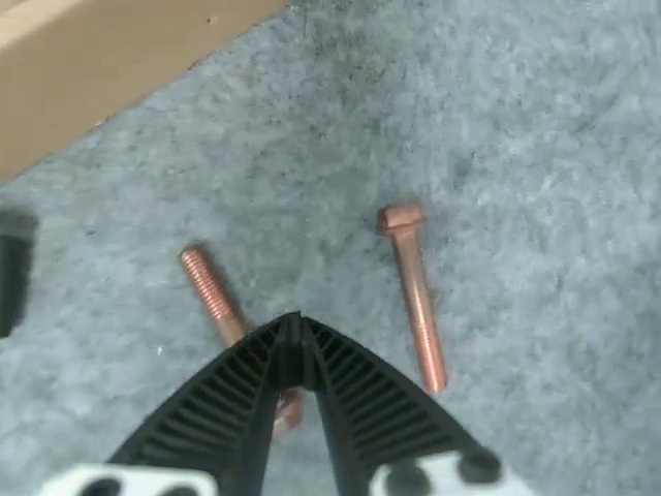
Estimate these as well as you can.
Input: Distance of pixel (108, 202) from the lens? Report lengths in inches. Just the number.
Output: 6.8
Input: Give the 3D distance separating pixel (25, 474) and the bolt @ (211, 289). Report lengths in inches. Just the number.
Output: 3.8
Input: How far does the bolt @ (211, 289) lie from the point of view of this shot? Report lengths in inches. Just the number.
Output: 6.7
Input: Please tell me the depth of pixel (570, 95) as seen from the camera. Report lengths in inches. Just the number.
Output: 7.8
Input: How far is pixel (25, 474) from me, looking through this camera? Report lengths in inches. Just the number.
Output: 6.7
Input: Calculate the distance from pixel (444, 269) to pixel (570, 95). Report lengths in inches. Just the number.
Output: 3.6
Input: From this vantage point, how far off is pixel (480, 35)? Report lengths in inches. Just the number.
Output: 7.6
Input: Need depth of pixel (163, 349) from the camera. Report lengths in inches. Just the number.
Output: 6.9
